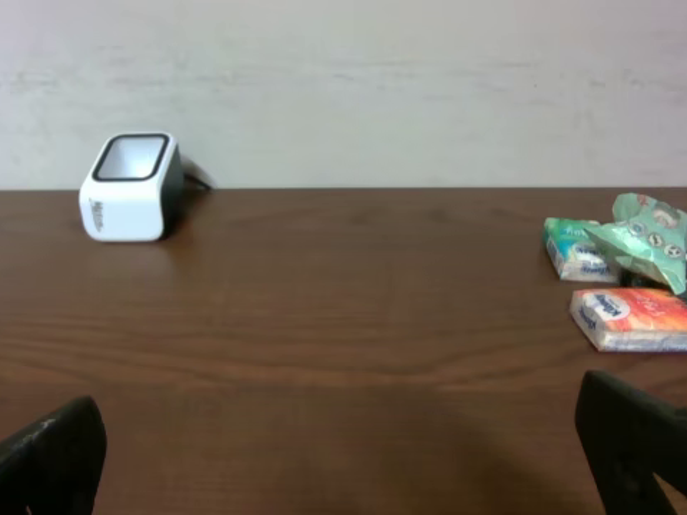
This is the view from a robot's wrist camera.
Q1. Distance the end effector must still advance to come level with the green packet seen at (643, 242)?
1: 86 millimeters
2: 267 millimeters
3: 152 millimeters
A1. 2

Q2. Relative to where the hand is now, is the green packet seen at (643, 242) left or right?
1: right
2: left
A2. 1

